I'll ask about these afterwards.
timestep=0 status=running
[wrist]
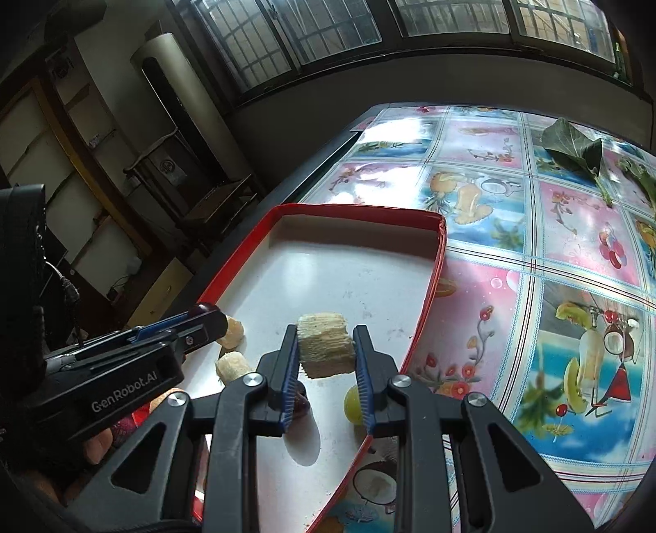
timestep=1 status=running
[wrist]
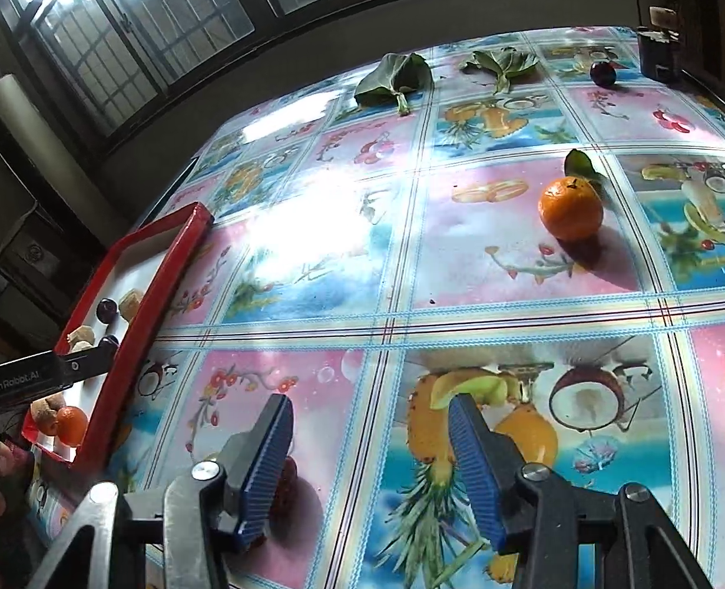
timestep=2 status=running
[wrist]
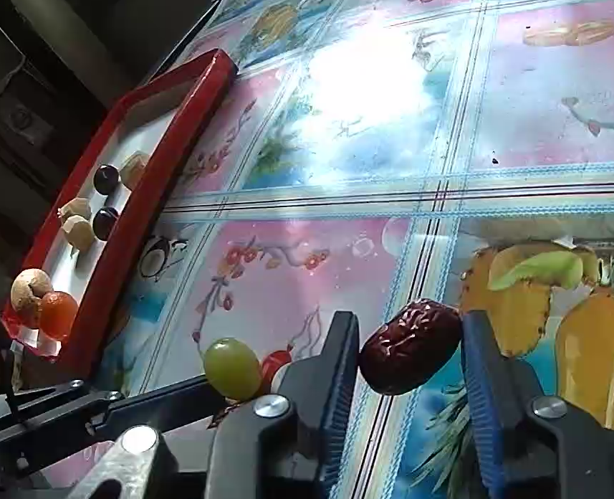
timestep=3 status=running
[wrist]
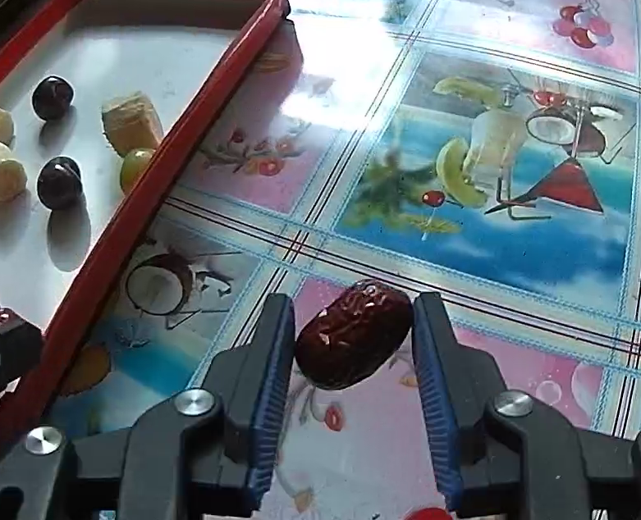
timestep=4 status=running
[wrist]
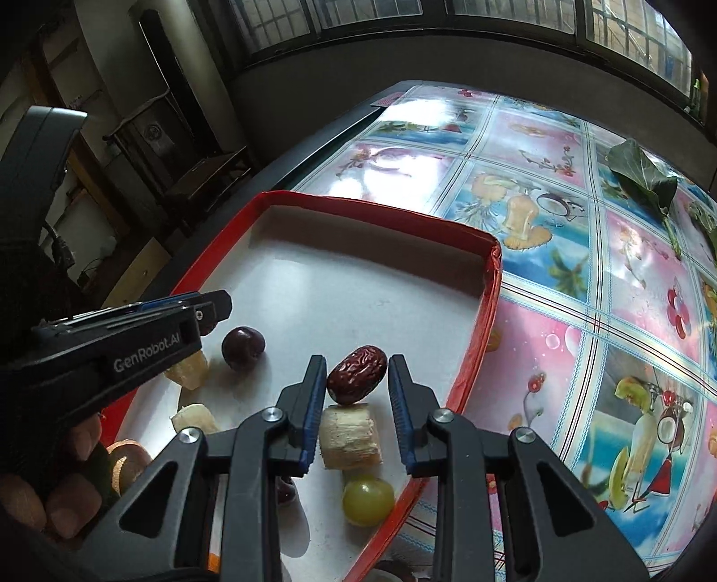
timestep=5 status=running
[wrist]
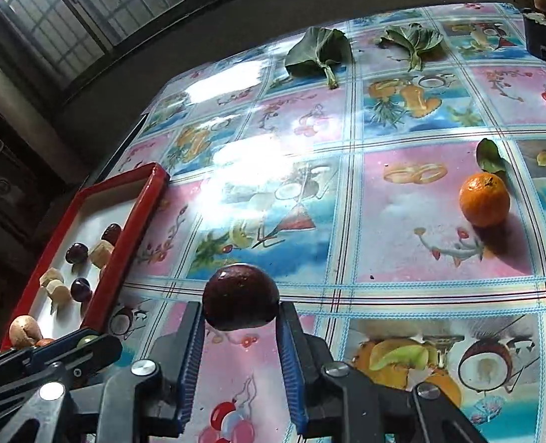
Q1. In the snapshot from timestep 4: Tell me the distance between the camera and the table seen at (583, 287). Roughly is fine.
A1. 14 cm.

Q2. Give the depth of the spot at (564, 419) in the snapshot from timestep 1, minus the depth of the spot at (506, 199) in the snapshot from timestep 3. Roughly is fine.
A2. -9 cm.

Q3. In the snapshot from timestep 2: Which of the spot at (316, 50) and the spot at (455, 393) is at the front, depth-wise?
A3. The spot at (455, 393).

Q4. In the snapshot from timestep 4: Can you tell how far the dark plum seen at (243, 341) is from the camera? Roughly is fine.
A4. 15 cm.

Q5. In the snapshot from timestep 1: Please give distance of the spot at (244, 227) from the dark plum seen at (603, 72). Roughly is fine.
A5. 41 cm.

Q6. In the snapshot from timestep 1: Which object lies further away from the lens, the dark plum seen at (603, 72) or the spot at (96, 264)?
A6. The spot at (96, 264).

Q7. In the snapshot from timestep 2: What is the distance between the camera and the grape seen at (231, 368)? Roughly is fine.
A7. 17 cm.

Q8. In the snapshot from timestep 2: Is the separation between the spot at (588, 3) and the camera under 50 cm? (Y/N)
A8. Y.

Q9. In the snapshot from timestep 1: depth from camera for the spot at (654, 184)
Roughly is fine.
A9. 18 cm.

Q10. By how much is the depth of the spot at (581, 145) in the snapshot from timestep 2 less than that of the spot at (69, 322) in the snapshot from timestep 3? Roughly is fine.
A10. 3 cm.

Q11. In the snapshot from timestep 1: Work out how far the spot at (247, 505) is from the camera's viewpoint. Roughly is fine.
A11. 7 cm.

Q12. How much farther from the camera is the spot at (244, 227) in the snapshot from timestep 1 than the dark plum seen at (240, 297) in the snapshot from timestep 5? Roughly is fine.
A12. 23 cm.

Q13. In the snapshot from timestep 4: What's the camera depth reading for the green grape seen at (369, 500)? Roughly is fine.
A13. 9 cm.

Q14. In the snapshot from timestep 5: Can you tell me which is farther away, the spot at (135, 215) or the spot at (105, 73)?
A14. The spot at (105, 73).

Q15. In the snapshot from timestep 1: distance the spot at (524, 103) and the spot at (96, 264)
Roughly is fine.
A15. 201 cm.

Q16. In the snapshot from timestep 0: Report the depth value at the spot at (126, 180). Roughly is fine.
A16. 129 cm.

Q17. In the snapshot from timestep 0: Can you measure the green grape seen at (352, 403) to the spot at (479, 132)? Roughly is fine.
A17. 41 cm.

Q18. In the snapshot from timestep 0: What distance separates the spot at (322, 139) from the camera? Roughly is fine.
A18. 141 cm.

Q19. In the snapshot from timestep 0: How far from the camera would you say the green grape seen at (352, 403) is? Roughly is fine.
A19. 13 cm.

